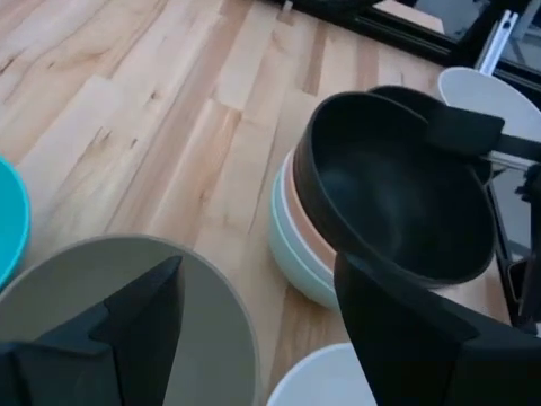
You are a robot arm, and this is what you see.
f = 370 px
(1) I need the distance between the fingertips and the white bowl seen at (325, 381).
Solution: I estimate 164 millimeters.
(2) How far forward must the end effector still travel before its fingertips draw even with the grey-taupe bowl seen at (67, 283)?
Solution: Close to 100 millimeters.
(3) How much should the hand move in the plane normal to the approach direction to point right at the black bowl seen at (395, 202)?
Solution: To line the gripper up with the black bowl seen at (395, 202) in its own frame, it should move 129 millimeters right and 43 millimeters down.
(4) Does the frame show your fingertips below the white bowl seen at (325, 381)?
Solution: No.
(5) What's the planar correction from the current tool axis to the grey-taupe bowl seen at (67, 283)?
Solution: It's 108 millimeters left and 67 millimeters down in the gripper's frame.
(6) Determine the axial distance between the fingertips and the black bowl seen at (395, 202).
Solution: 186 millimeters along the approach axis.
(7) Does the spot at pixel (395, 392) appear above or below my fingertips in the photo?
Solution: The spot at pixel (395, 392) appears below the fingertips in the photo.
